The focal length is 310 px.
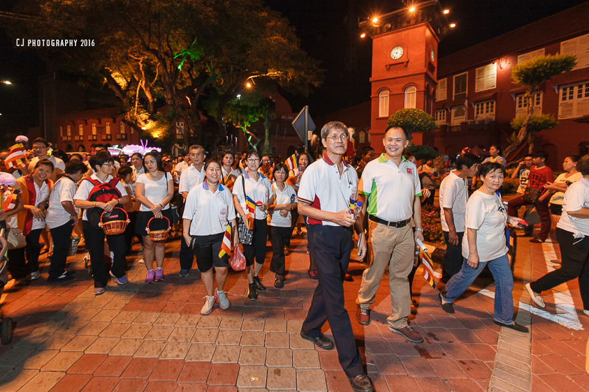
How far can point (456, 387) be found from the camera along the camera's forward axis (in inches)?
106

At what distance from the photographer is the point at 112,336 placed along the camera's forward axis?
11.4 ft

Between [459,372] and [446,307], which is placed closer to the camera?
[459,372]

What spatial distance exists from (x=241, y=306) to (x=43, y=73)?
4905cm

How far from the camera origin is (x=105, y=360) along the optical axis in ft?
9.98

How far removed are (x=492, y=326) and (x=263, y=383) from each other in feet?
9.23

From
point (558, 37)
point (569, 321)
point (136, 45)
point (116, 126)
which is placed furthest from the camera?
point (116, 126)

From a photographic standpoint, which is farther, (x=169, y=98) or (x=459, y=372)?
(x=169, y=98)

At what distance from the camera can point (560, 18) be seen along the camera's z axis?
23.1m

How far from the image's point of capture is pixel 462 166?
437 centimetres

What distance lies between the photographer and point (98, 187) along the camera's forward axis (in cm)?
451

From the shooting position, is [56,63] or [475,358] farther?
[56,63]

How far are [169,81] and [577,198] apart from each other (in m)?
18.9

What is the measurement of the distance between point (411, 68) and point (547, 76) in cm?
805

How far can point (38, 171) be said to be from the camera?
5.08m

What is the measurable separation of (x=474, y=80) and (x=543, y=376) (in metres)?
33.1

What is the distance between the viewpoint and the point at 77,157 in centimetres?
546

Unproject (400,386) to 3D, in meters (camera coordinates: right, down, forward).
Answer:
(0.91, 1.65, 2.70)

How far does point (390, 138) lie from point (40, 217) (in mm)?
5421

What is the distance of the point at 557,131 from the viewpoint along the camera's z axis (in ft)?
75.1

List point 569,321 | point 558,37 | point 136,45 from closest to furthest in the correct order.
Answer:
1. point 569,321
2. point 136,45
3. point 558,37

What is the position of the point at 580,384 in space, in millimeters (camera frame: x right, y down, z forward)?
(2498, 1652, 2736)

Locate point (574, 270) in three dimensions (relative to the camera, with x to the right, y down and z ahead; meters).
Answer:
(3.52, 0.94, 3.94)
